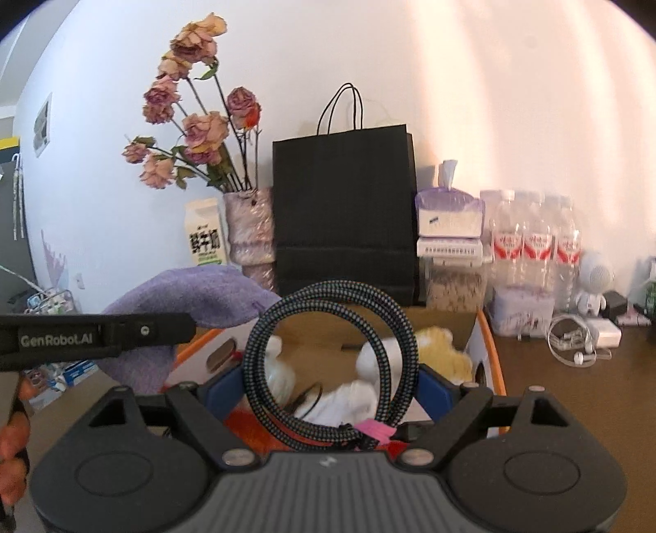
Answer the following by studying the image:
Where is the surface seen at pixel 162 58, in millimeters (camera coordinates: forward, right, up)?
(375, -312, 446)

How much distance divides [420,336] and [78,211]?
5.011 feet

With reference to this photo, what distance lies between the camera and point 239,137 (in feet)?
1.542

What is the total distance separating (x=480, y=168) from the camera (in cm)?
48.2

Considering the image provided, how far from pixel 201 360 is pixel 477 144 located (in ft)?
1.885

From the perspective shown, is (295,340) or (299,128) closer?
(295,340)

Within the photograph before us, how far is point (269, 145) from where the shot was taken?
0.612 m

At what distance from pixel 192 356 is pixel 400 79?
59.2cm

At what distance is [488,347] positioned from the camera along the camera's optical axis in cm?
28.7

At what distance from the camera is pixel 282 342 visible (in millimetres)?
475

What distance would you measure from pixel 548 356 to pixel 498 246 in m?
0.211

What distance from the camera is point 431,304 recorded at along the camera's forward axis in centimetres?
48.6

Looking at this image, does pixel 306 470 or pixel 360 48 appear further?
pixel 360 48

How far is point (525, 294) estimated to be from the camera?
0.427m

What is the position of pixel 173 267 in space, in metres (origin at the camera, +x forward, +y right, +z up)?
(0.868, -0.488, 0.091)

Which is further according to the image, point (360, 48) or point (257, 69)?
point (257, 69)

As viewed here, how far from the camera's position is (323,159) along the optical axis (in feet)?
1.582
